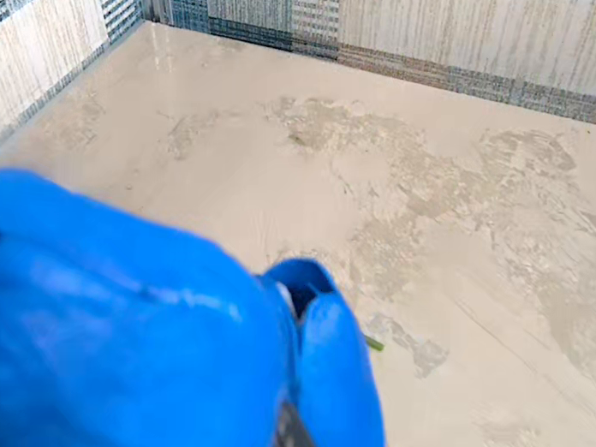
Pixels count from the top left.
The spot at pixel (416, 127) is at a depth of 64.0 cm.
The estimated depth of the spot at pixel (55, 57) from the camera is 66.5 cm.
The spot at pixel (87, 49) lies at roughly 71.5 cm from the camera.
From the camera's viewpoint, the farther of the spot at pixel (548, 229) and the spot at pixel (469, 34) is the spot at pixel (469, 34).
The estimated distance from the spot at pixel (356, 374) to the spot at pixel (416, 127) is 56.0 cm.
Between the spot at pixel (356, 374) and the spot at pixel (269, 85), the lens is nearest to the spot at pixel (356, 374).
